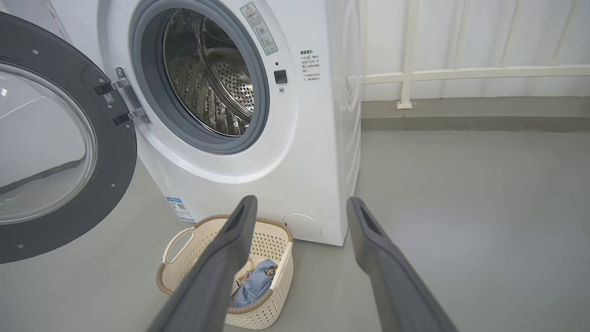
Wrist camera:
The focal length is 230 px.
**Please compute the straight-line distance between the point at (417, 258) and the point at (88, 87). Use centimeters.**
Around 81.6cm.

**Please compute the straight-line distance between the point at (86, 106) and the point at (280, 24). Use centimeters.**
Around 43.0cm.

**Please compute the straight-line distance between the point at (209, 116) and the point at (336, 97). Use centimeters.**
Around 37.9cm.

**How far away from the viewer does the point at (88, 87) sit? Use centimeters.**
I'd estimate 45.4cm.

**For the point at (442, 105) and the point at (280, 24), which is farther from the camera?**
The point at (442, 105) lies farther out.

**What's nearer the camera in this picture, the point at (86, 106) or the point at (336, 97)?**
I'd say the point at (336, 97).

**camera to the point at (417, 258) distance pls
Use centimeters.**
Depth: 53.5cm.

**Give me the range from the camera to the point at (209, 116). Use centimeters.**
61.8cm from the camera.

